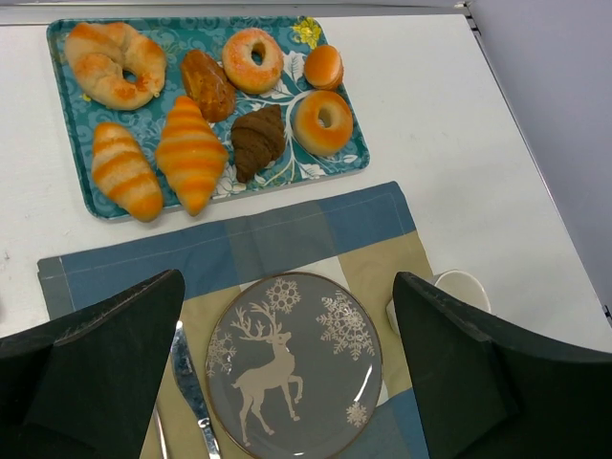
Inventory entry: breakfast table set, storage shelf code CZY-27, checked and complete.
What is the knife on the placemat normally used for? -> Cutting food
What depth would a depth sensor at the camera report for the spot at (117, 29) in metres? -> 0.442
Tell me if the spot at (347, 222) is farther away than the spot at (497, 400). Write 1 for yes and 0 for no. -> 1
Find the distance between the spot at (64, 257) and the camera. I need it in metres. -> 0.397
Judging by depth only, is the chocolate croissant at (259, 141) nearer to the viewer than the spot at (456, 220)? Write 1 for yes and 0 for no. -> 1
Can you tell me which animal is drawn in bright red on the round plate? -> The animal on the plate is a deer, but it is pale beige rather than bright red.
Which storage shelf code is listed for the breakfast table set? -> CZY-27
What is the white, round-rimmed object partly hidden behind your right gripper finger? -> A white cup
